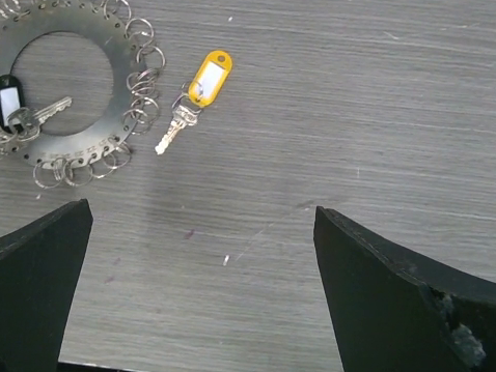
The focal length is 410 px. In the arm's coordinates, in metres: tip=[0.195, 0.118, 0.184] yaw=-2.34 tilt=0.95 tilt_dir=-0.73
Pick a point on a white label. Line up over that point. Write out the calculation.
White label: at (209, 80)
Going straight down, the gripper lands at: (215, 206)
Error right in the picture ≈ -0.005 m
Error up in the picture ≈ 0.100 m
Picture right, in the arm's axes = (cos(yaw), sin(yaw)) = (cos(-2.34), sin(-2.34)) = (-0.696, -0.718)
Picture up, in the arm's axes = (-sin(yaw), cos(yaw)) = (0.718, -0.696)
Move = error right · picture right + error up · picture up = -0.005 · (-0.696, -0.718) + 0.100 · (0.718, -0.696) = (0.075, -0.066) m
New position = tip + move = (0.195, 0.118) + (0.075, -0.066) = (0.270, 0.052) m
Distance to move = √(0.075² + (-0.066)²) = 0.100 m
Lined up already (within 0.02 m)? 0.100 ≥ 0.02, so no
